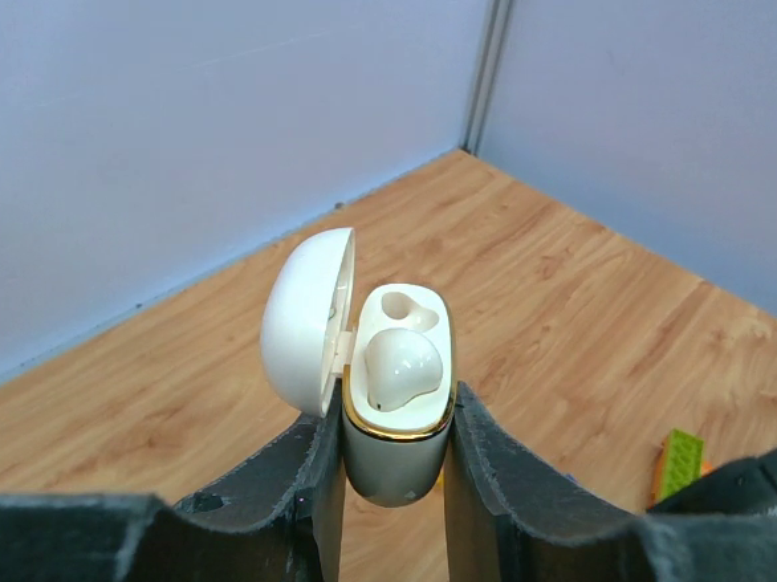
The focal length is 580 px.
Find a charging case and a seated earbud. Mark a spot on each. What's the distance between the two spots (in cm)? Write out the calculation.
Charging case: at (313, 350), depth ≈ 10.1 cm
Seated earbud: at (403, 357), depth ≈ 10.9 cm
Gap in the image plane ≈ 1.6 cm
Depth gap = 10.9 − 10.1 = 0.8 cm
Straight-line distance = √(gap in the image plane² + depth gap²) = √(1.6² + 0.8²) = 1.8 cm
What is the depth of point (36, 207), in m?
0.511
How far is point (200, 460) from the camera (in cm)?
52.2
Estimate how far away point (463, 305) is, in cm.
71.1
